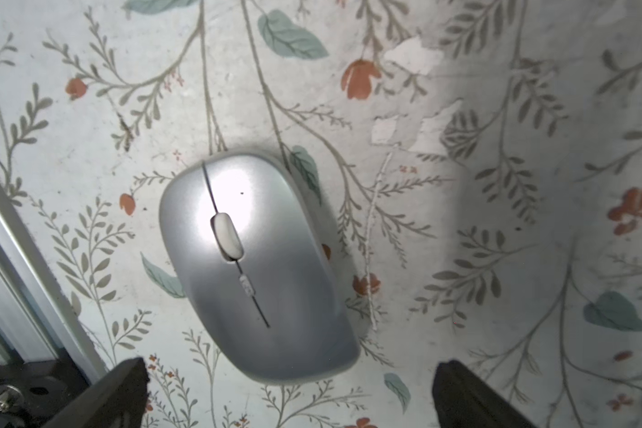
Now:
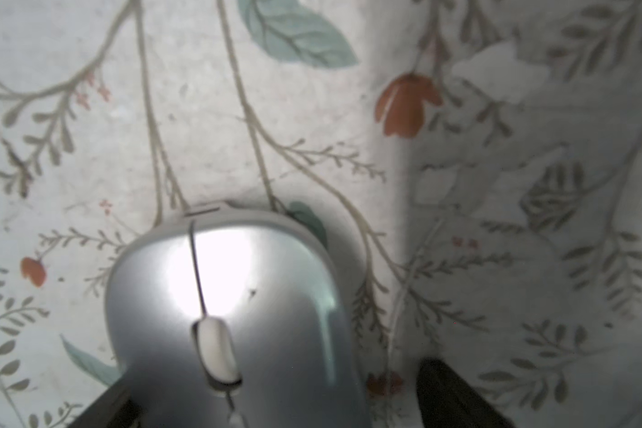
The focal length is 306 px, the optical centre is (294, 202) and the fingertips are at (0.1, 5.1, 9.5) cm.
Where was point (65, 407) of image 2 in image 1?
[139, 314]
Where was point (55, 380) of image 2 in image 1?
[134, 290]
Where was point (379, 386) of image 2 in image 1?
[362, 287]
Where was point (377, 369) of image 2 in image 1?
[359, 272]
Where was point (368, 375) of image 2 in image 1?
[353, 277]
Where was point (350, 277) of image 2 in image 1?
[335, 198]
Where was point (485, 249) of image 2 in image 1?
[422, 173]
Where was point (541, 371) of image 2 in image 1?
[478, 269]
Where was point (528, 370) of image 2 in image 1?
[468, 269]
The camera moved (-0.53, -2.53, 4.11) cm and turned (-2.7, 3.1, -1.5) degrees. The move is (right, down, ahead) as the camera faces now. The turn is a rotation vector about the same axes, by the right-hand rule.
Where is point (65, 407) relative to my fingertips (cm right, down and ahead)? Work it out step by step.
Same point in image 1: (139, 314)
Lens distortion: small
Without the rotation = (139, 314) rotated by (2.7, -3.1, 1.5) degrees = (118, 297)
Disparity in y = 297 - 407 = -110 px
Pixels from centre = 297 - 202 = 95 px
Depth = (focal length * move down - pixels from centre * move ahead) / disparity = (306 * (-2.53) - 95 * 4.11) / (-110) = (-774.18 - 390.45) / (-110) = -1164.63 / (-110) = 10.6 cm
Right of the camera: about -8.0 cm
Down from the camera: about 6.7 cm
Offset = (right, down, depth) - fingertips = (-8.0, 6.7, 10.6) - (0.1, 5.1, 9.5) = (-8.1, 1.6, 1.1) cm
Between the fingers? no
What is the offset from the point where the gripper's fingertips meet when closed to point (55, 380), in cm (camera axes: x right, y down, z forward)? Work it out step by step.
Same point in image 1: (134, 290)
Lens distortion: small
Without the rotation = (134, 290) rotated by (2.7, -3.1, 1.5) degrees = (112, 273)
Disparity in y = 273 - 380 = -107 px
Pixels from centre = 273 - 202 = 71 px
Depth = (focal length * move down - pixels from centre * move ahead) / disparity = (306 * (-2.53) - 71 * 4.11) / (-107) = (-774.18 - 291.81) / (-107) = -1065.99 / (-107) = 10.0 cm
Right of the camera: about -7.8 cm
Down from the camera: about 5.4 cm
Offset = (right, down, depth) - fingertips = (-7.8, 5.4, 10.0) - (0.1, 5.1, 9.5) = (-7.9, 0.3, 0.5) cm
Between the fingers? no
